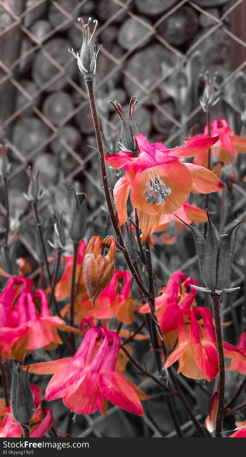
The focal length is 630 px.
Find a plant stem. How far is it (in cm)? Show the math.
Pixel: (106, 185)
Edge pixels: (87, 79), (143, 293)
Apparent size = sqrt((143 - 87)^2 + (293 - 79)^2) = 221 px
Actual size ≈ 7.2 cm
Distance from the camera = focal length * actual size / apparent size = 630 * 7.2 / 221 = 20.5 cm
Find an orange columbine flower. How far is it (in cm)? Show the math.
Pixel: (160, 180)
Edge pixels: (115, 198), (217, 139)
Apparent size = sqrt((217 - 115)^2 + (198 - 139)^2) = 118 px
Actual size ≈ 3.9 cm
Distance from the camera = focal length * actual size / apparent size = 630 * 3.9 / 118 = 20.8 cm
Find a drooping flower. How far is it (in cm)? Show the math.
Pixel: (92, 377)
Edge pixels: (31, 365), (148, 397)
Apparent size = sqrt((148 - 31)^2 + (397 - 365)^2) = 121 px
Actual size ≈ 4.2 cm
Distance from the camera = focal length * actual size / apparent size = 630 * 4.2 / 121 = 21.9 cm
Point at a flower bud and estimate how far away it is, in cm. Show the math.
Pixel: (98, 265)
Edge pixels: (93, 304), (107, 237)
Apparent size = sqrt((107 - 93)^2 + (304 - 237)^2) = 68 px
Actual size ≈ 2.2 cm
Distance from the camera = focal length * actual size / apparent size = 630 * 2.2 / 68 = 20.4 cm
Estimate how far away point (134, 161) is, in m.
0.20
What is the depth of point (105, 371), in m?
0.22
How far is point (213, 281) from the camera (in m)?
0.20
